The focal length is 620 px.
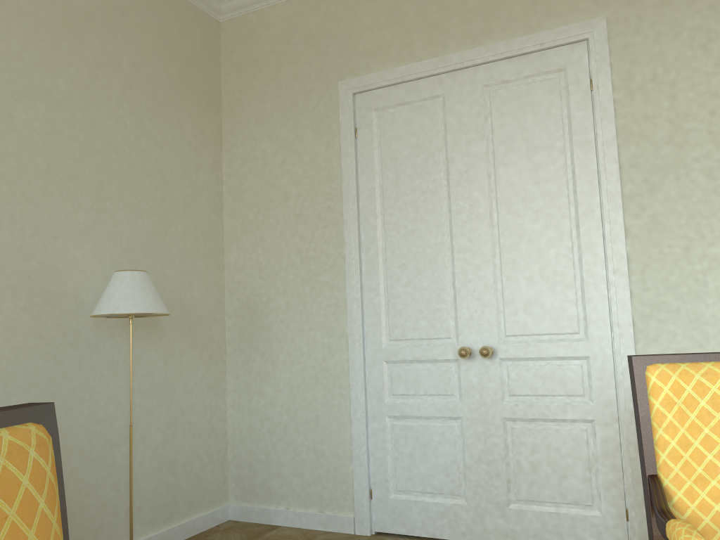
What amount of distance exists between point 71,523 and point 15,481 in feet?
8.70

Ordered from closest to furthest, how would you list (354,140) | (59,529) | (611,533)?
1. (59,529)
2. (611,533)
3. (354,140)

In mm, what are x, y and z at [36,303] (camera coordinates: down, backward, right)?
(162, -3032, -1574)

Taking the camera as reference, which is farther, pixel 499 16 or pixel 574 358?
pixel 499 16

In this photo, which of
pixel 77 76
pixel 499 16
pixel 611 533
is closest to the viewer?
pixel 611 533

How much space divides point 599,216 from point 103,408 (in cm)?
282

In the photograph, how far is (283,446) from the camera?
4.02m

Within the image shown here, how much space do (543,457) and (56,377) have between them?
2534 millimetres

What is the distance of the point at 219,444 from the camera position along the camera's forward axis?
4.14 metres

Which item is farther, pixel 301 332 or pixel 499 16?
pixel 301 332

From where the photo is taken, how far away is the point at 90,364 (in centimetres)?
328

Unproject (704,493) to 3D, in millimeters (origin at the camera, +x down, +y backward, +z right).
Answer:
(585, -1635, 904)

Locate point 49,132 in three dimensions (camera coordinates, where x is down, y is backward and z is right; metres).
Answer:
(-0.70, -3.18, -1.58)

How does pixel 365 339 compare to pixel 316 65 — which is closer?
pixel 365 339

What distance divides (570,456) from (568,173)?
4.94ft

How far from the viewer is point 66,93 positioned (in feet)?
10.8

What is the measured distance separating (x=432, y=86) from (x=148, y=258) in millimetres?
1991

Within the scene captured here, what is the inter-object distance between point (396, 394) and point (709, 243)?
1851mm

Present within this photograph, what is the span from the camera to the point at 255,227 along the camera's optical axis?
4259 millimetres

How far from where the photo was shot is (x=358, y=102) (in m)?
3.98

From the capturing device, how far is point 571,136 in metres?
3.38

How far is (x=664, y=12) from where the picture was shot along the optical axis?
3212mm

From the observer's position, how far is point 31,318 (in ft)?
9.85
